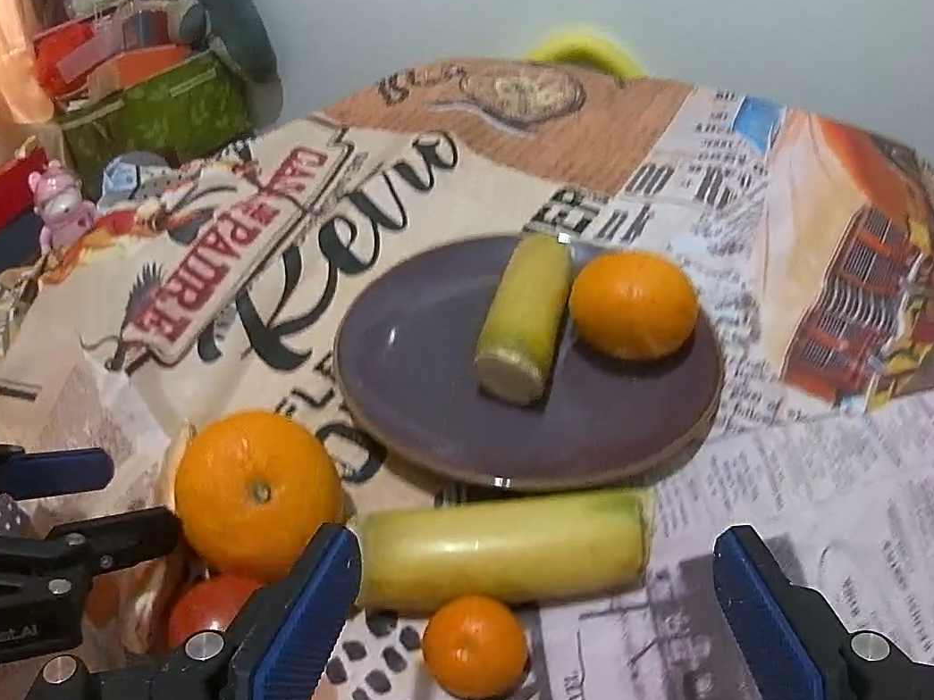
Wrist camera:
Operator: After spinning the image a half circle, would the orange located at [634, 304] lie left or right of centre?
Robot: left
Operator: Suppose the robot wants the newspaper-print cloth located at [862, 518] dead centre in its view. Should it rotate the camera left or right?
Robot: right
